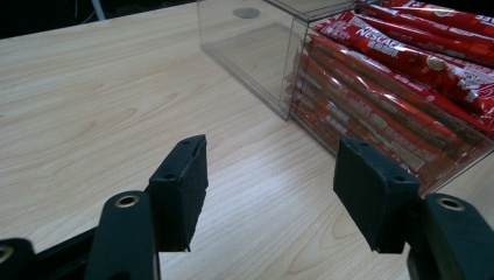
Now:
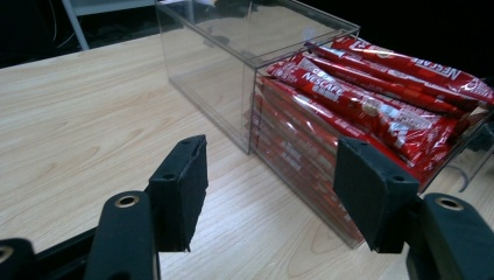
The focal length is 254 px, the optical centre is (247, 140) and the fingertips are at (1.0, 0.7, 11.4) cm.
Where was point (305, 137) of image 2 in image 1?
[358, 95]
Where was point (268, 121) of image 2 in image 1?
[314, 82]
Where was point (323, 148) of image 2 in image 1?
[378, 106]
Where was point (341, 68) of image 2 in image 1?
[396, 26]
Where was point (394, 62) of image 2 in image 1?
[455, 20]
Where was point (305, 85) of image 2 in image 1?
[360, 41]
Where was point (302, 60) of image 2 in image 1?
[352, 18]
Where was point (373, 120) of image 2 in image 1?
[437, 75]
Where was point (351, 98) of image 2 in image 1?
[413, 52]
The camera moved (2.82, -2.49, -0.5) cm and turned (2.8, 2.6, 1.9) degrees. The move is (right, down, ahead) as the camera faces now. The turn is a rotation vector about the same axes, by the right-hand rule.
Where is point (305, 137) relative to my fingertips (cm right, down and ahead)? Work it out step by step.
Match in image 1: (358, 95)
Lens distortion: small
With the camera's turn undone = (358, 95) rotated by (-2.8, -2.6, -1.9) degrees = (342, 105)
Parallax in x = 342 - 305 = 37 px
Pixels from centre = 342 - 247 = 95 px
Depth = (focal length × move right - pixels from centre × move ahead) / parallax = (254 × 2.82 - 95 × (-0.5)) / 37 = (716.28 - (-47.5)) / 37 = 763.78 / 37 = 20.6 cm
Right of the camera = (x - centre x) × depth / focal length = (305 - 247) × 20.6 / 254 = 4.7 cm
Down from the camera = (y - centre y) × depth / focal length = (137 - 140) × 20.6 / 254 = -0.2 cm
Offset = (right, down, depth) - fingertips = (4.7, -0.2, 20.6) - (1.0, 0.7, 11.4) = (3.7, -0.9, 9.2) cm
Is that point where the fingertips would close? no
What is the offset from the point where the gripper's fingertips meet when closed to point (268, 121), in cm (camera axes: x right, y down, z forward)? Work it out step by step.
Match in image 1: (314, 82)
Lens distortion: small
With the camera's turn undone = (314, 82) rotated by (-2.8, -2.6, -1.9) degrees = (299, 94)
Parallax in x = 299 - 268 = 31 px
Pixels from centre = 299 - 247 = 52 px
Depth = (focal length × move right - pixels from centre × move ahead) / parallax = (254 × 2.82 - 52 × (-0.5)) / 31 = (716.28 - (-26)) / 31 = 742.28 / 31 = 23.9 cm
Right of the camera = (x - centre x) × depth / focal length = (268 - 247) × 23.9 / 254 = 2.0 cm
Down from the camera = (y - centre y) × depth / focal length = (121 - 140) × 23.9 / 254 = -1.8 cm
Offset = (right, down, depth) - fingertips = (2.0, -1.8, 23.9) - (1.0, 0.7, 11.4) = (1.0, -2.5, 12.5) cm
Is that point where the fingertips would close? no
